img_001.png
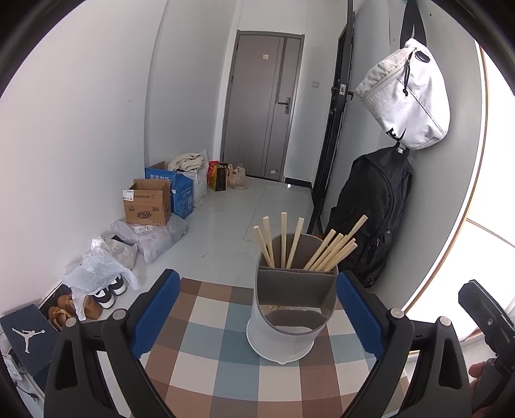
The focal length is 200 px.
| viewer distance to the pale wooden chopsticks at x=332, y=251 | 0.253 m |
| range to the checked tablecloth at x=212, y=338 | 0.279 m |
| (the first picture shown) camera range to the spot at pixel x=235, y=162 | 2.576 m |
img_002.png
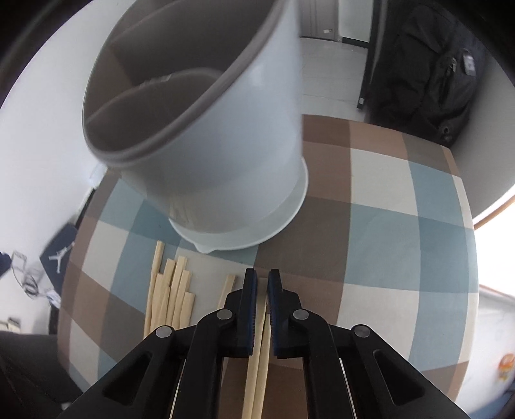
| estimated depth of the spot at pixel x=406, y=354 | 0.086 m |
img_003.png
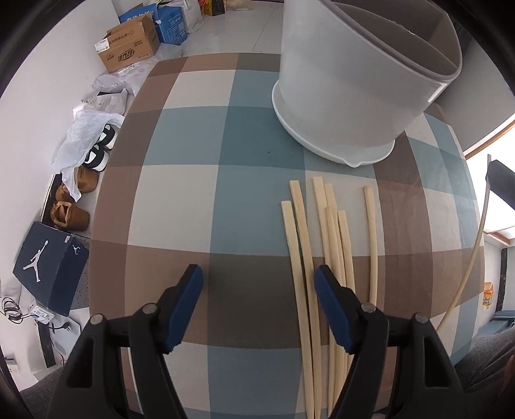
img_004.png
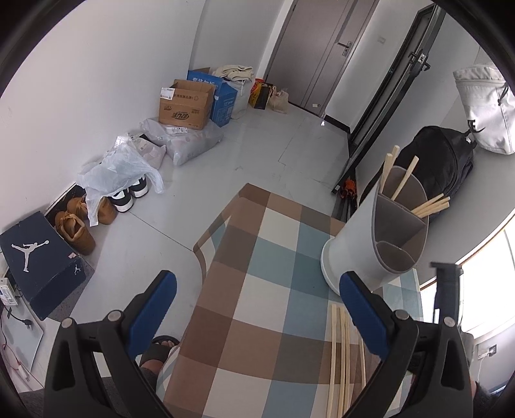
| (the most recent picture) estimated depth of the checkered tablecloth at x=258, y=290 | 0.240 m |
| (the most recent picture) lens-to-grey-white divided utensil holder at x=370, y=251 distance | 0.195 m |
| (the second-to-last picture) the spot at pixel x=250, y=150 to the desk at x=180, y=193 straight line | 0.060 m |
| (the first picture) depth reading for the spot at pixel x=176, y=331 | 0.274 m |
